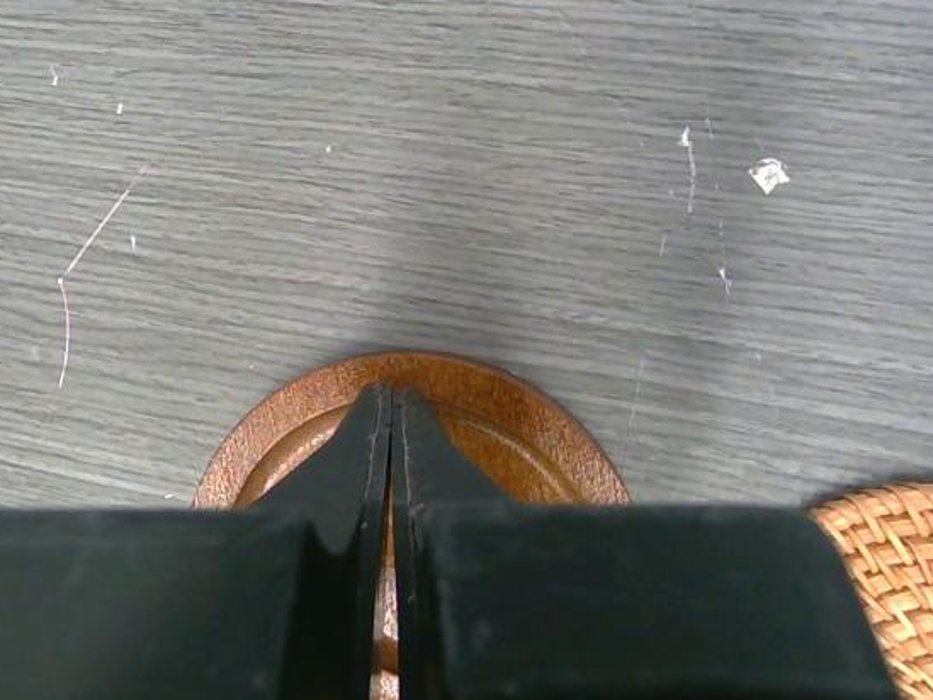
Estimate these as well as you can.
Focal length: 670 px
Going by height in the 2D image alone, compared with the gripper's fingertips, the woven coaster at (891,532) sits lower.
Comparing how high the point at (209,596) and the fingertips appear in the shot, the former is lower.
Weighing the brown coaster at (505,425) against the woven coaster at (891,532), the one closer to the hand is the brown coaster.
